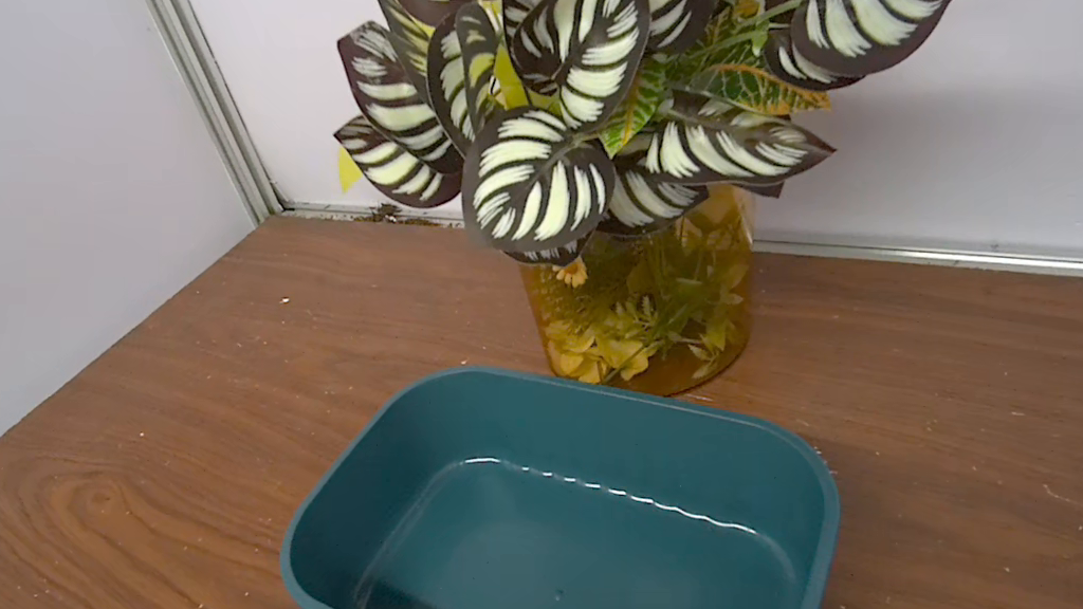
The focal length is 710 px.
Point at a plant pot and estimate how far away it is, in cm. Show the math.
Position in the image: (640, 316)
Edge pixels: (544, 349), (749, 269)
Size in pixels = sqrt((749 - 544)^2 + (349 - 269)^2) = 220 px
Real size ≈ 13.3 cm
Distance = focal length * real size / size in pixels = 710 * 13.3 / 220 = 42.9 cm
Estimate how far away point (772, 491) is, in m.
0.347
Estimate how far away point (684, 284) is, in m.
0.421
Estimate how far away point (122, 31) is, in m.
0.740
